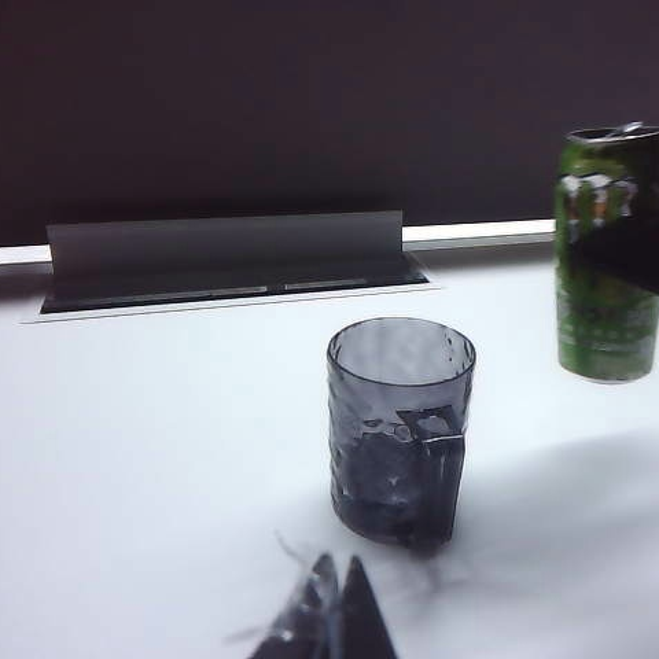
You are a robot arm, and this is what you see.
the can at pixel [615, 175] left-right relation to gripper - right
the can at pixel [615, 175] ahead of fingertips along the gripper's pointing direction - 25.9 cm
